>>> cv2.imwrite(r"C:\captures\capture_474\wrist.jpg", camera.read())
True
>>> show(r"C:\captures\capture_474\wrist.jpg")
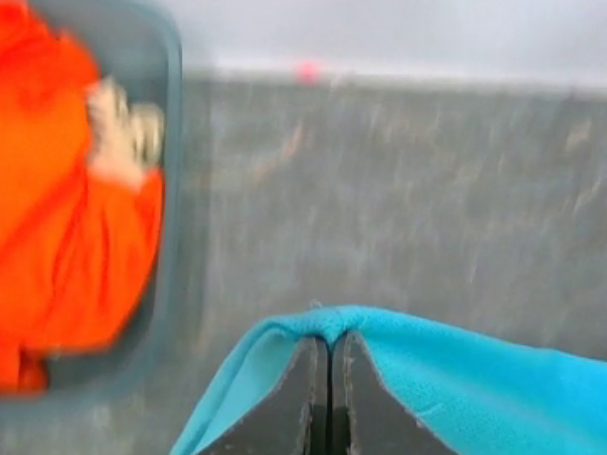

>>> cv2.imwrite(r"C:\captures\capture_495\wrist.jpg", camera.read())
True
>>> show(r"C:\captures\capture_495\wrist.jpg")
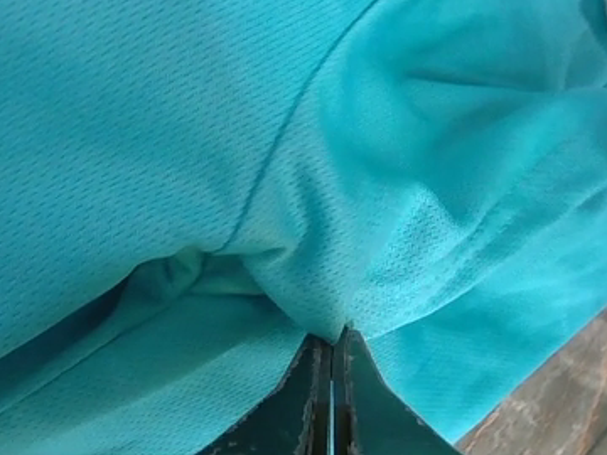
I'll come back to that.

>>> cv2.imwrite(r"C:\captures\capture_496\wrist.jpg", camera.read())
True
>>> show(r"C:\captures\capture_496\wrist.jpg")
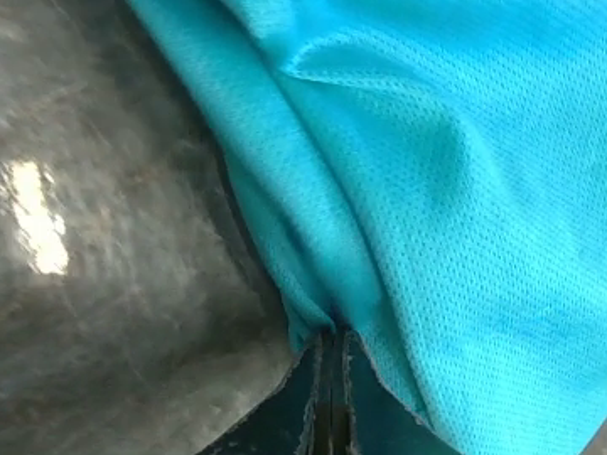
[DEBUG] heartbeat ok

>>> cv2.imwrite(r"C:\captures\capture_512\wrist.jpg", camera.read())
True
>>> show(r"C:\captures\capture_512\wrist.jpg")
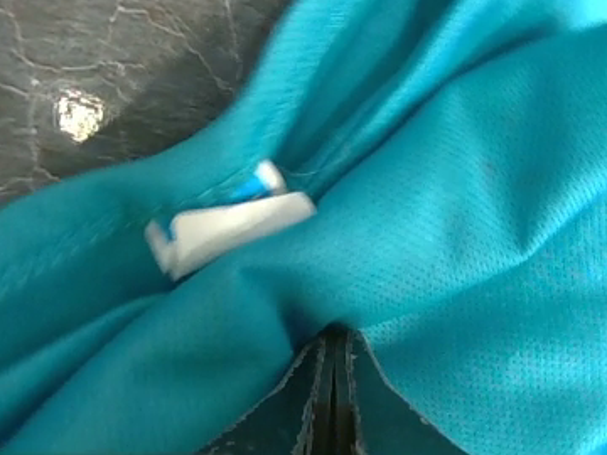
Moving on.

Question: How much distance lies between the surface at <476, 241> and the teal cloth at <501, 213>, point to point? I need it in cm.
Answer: Roughly 0.8 centimetres.

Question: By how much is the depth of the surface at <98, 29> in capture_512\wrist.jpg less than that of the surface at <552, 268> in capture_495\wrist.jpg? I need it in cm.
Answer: 10.8 centimetres.

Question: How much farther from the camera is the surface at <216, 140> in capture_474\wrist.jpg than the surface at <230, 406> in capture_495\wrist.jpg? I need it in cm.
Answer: 45.9 centimetres.

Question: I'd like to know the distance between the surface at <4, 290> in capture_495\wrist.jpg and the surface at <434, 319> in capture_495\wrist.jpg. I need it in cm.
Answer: Roughly 12.1 centimetres.

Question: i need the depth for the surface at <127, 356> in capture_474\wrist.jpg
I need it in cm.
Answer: Roughly 51.3 centimetres.

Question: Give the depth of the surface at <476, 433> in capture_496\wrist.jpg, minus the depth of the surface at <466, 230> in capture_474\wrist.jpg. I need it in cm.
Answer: -43.0 centimetres.

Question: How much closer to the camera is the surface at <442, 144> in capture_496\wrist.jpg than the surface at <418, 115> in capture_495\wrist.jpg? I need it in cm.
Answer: 3.8 centimetres.

